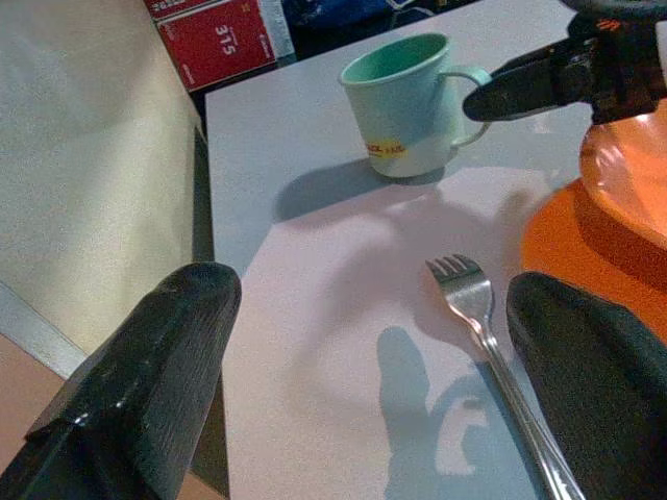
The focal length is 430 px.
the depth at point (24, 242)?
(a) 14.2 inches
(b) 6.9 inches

(b)

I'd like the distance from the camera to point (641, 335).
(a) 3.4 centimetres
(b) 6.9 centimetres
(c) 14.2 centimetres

(b)

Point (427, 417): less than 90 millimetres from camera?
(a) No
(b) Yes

(a)

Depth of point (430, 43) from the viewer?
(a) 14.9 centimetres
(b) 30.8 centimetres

(b)

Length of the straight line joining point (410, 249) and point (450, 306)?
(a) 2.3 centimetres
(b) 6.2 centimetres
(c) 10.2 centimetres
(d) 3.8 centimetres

(b)

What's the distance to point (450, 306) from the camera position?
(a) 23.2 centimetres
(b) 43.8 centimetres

(a)

